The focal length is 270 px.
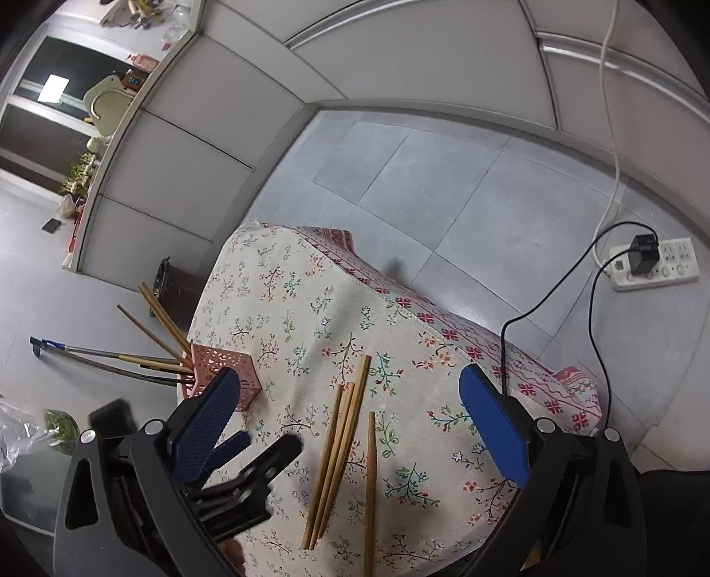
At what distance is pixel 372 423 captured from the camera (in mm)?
237

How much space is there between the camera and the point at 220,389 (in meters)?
0.091

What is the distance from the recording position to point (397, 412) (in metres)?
0.227

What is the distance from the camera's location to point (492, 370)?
0.629 ft

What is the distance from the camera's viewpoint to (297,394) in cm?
30.4

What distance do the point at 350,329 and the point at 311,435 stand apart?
0.435ft

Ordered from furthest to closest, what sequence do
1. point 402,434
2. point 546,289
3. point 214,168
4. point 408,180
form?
point 214,168
point 408,180
point 546,289
point 402,434

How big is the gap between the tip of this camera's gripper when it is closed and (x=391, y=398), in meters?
0.127

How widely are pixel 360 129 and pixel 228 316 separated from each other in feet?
2.522

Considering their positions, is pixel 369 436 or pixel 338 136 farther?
pixel 338 136

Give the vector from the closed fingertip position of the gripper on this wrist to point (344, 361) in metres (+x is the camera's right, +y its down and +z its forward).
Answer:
(-0.007, 0.035, 0.152)

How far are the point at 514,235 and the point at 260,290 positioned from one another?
0.463 m

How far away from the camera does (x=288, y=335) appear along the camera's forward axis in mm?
352

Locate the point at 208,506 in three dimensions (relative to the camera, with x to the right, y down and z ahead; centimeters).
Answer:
(-8.1, 12.2, 10.4)

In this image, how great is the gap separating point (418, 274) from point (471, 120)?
44.7cm

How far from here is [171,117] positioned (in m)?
0.765

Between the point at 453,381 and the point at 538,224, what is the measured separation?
0.392 meters

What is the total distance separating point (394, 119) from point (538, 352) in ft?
2.544

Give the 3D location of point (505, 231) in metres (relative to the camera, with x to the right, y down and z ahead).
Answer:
(0.296, -0.117, 0.452)

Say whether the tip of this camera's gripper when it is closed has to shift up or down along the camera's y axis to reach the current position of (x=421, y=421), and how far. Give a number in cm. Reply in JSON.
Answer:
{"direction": "down", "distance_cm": 7.3}

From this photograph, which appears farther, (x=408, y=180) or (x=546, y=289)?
(x=408, y=180)

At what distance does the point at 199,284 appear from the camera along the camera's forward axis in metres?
1.112

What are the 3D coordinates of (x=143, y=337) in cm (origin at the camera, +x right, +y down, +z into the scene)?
(-87.1, 18.6, 90.3)

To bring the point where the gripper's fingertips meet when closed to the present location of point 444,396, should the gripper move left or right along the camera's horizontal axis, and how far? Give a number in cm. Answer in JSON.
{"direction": "right", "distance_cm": 7.6}

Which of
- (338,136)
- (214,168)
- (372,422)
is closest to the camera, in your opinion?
(372,422)

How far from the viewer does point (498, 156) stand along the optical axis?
0.488 metres

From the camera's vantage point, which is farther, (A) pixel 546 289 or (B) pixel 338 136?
(B) pixel 338 136
